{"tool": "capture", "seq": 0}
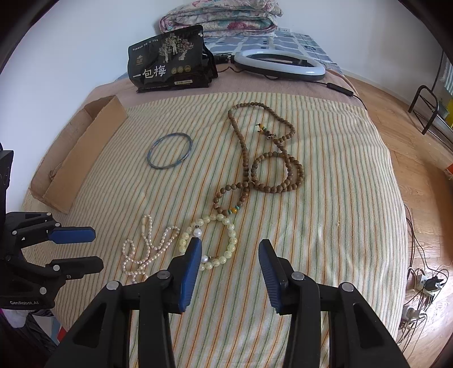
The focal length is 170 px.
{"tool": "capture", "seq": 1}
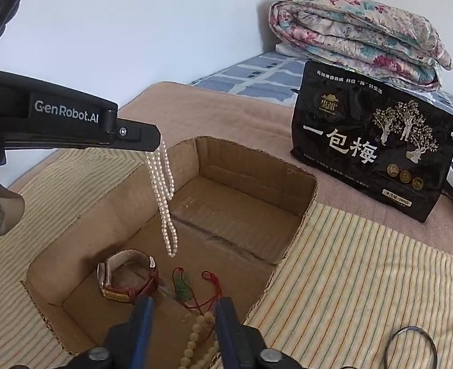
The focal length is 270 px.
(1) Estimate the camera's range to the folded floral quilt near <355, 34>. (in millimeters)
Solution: 853 millimetres
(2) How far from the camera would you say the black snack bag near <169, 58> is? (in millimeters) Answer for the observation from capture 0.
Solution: 291 millimetres
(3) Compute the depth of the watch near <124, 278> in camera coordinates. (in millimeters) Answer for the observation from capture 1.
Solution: 240 millimetres
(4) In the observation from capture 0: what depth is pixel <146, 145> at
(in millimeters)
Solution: 251 millimetres
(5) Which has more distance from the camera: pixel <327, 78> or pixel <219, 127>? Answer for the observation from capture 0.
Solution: Pixel <327, 78>
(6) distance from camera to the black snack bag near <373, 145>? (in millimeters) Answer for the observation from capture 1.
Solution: 332 millimetres
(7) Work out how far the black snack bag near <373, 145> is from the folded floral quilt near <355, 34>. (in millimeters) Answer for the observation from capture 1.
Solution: 806 millimetres
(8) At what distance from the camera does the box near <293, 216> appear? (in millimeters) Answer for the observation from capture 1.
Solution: 305 millimetres
